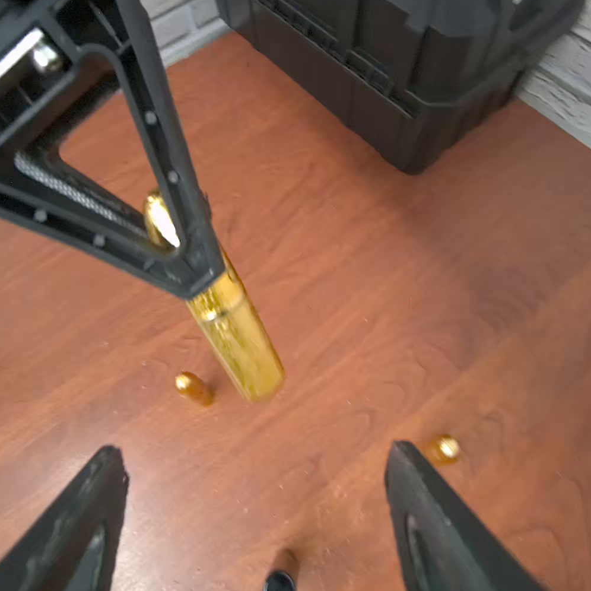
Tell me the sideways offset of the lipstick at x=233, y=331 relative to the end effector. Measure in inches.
0.4 to the left
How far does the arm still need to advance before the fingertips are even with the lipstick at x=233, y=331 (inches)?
1.7
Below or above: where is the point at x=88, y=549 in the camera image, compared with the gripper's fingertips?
below
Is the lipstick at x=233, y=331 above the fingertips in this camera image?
yes
